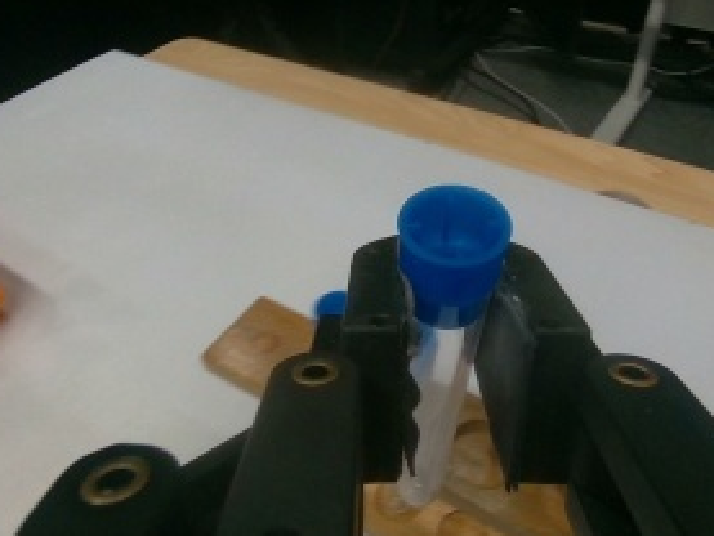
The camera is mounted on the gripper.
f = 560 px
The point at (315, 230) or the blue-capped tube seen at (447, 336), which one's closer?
The blue-capped tube seen at (447, 336).
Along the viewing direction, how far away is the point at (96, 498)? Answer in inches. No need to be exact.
2 in.
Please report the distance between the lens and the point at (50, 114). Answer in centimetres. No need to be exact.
53 cm.
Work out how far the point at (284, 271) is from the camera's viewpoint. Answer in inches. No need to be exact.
14 in.
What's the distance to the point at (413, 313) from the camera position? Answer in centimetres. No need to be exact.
8 cm.
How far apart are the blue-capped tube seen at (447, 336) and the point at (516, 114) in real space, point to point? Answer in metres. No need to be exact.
1.70 m.
